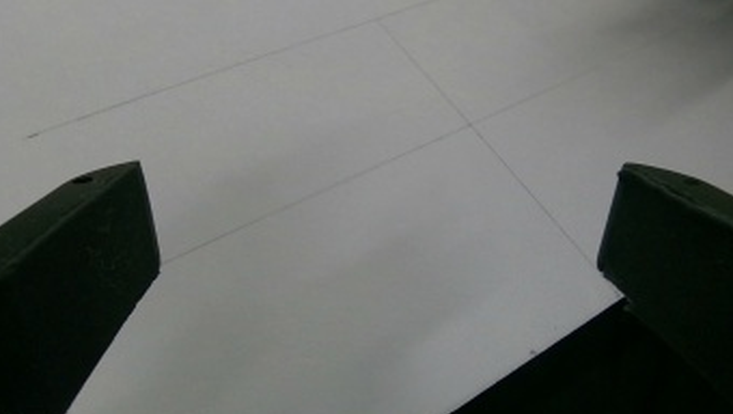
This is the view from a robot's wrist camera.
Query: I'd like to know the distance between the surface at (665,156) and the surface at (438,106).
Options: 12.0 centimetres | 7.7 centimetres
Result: 12.0 centimetres
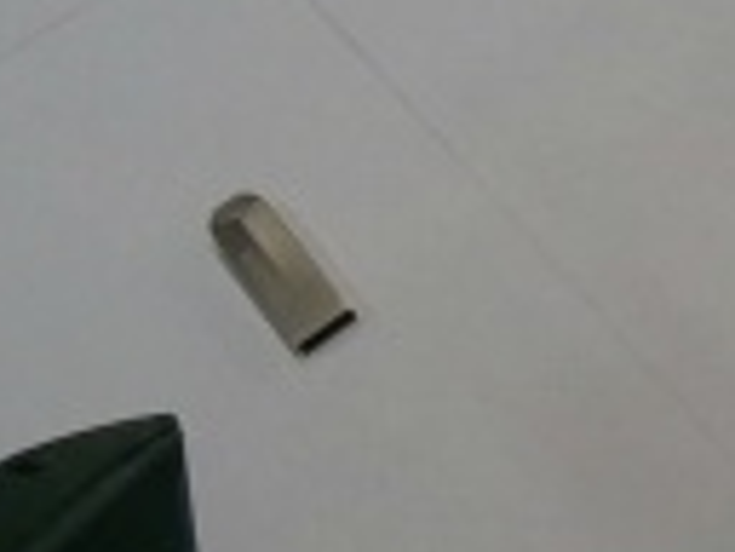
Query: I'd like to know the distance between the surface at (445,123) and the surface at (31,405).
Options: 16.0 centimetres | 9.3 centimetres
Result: 9.3 centimetres
